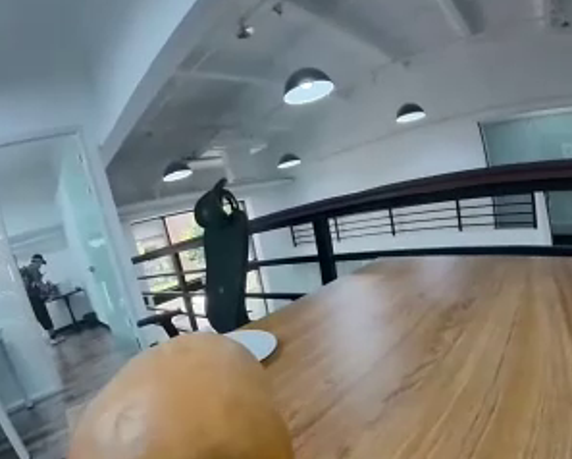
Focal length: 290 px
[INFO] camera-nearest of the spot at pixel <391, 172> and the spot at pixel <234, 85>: the spot at pixel <234, 85>
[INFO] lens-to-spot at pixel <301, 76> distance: 2.8 metres
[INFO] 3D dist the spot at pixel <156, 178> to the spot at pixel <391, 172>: 4.3 metres
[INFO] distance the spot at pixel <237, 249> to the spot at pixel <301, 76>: 2.3 metres
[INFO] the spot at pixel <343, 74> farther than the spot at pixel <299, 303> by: 4.5 metres
